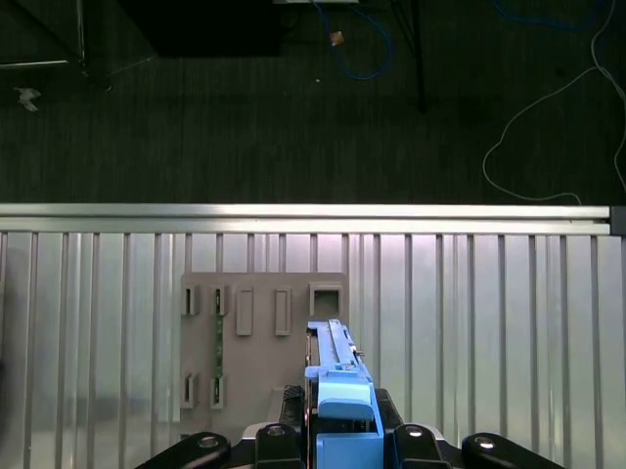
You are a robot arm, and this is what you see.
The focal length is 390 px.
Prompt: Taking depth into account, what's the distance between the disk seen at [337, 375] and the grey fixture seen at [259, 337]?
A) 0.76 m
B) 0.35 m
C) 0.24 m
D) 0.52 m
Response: B

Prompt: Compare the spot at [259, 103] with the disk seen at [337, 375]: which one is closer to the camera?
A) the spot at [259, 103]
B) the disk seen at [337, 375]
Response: B

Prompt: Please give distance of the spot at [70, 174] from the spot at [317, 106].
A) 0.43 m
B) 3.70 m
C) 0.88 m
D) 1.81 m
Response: C

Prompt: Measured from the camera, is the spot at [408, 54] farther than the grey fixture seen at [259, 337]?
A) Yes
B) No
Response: A

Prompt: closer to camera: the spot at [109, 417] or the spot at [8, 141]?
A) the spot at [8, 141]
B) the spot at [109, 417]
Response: B

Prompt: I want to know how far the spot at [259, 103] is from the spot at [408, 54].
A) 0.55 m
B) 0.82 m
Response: A

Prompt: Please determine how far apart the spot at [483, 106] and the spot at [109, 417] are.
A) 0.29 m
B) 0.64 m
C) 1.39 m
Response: C

